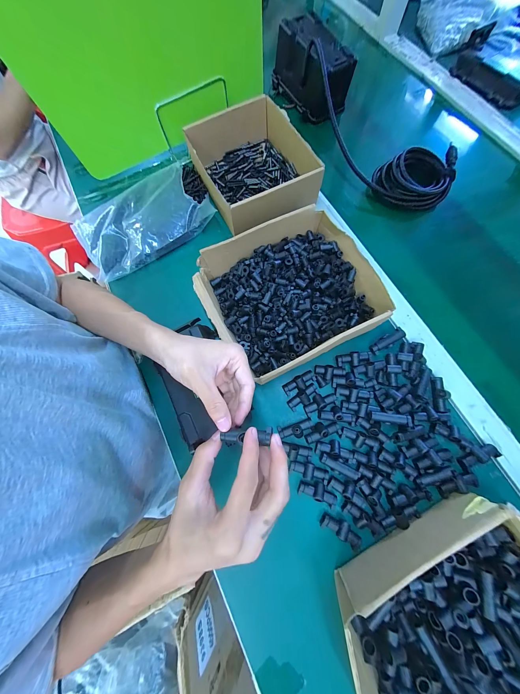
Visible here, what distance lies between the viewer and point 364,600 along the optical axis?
0.730ft

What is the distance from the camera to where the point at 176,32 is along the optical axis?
0.779 feet

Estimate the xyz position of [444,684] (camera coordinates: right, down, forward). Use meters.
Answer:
(0.187, 0.343, 0.227)

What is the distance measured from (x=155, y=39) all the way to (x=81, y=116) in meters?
0.25

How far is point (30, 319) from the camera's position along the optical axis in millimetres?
205

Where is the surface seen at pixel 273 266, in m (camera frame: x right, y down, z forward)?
(0.020, -0.120, 0.333)

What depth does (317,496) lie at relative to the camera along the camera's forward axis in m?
0.29

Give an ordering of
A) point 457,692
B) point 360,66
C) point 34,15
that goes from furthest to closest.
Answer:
1. point 360,66
2. point 34,15
3. point 457,692

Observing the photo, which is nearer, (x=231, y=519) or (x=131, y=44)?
(x=231, y=519)

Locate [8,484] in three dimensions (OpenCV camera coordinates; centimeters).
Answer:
(-17.6, 9.6, 15.6)

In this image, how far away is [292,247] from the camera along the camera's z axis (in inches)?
13.90

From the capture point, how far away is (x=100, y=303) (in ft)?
0.97

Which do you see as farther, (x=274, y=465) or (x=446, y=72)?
(x=446, y=72)

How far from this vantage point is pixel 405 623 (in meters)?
0.25

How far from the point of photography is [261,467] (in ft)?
0.70

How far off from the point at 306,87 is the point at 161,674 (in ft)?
3.94

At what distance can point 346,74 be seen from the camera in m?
0.44

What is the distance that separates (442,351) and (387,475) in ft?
0.68

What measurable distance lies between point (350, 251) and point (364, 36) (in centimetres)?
80.5

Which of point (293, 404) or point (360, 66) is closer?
point (293, 404)

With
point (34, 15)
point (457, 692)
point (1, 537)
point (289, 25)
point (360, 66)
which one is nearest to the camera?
point (1, 537)

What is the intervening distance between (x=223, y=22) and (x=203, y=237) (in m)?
0.25

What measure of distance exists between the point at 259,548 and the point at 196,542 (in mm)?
50
